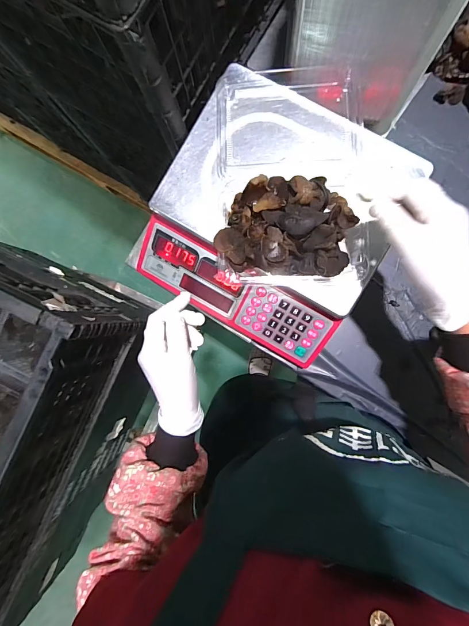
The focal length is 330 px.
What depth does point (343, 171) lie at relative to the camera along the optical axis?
1.331 feet

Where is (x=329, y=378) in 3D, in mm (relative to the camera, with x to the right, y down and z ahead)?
(148, 102, 514)

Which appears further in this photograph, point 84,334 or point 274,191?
point 274,191

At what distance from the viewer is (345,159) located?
0.405 m

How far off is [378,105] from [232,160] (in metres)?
0.228

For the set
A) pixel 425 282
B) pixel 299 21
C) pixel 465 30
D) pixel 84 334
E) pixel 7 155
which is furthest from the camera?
pixel 7 155

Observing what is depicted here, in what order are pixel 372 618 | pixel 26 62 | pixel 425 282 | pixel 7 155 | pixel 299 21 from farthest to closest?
pixel 7 155
pixel 26 62
pixel 299 21
pixel 425 282
pixel 372 618

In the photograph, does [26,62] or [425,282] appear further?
[26,62]

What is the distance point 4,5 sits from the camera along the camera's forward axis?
0.433m

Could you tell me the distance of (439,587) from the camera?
19.4cm

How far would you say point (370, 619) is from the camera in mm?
185

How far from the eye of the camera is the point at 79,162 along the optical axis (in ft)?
3.976

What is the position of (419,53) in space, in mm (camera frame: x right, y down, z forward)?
(213, -298, 380)

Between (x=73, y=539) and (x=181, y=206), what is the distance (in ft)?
2.288

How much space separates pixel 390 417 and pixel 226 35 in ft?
2.043

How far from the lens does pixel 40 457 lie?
1.264 ft

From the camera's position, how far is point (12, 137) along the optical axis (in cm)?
130.9

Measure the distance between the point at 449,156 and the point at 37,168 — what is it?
146.1 centimetres

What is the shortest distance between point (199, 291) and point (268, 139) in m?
0.221

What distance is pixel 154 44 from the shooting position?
14.47 inches

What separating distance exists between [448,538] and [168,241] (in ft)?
1.401

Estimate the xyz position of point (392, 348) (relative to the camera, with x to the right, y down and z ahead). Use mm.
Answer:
(246, 56, 513)

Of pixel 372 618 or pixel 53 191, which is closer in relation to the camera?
pixel 372 618
